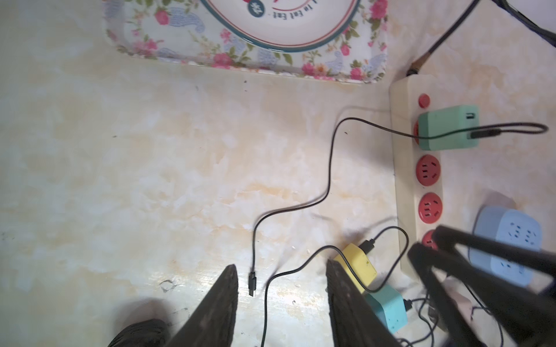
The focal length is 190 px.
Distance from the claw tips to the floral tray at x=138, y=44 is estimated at twenty-three centimetres.
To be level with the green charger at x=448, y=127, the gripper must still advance thirteen centimetres.
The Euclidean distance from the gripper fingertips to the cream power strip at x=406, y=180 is twenty-three centimetres.
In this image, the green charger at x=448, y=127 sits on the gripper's right.
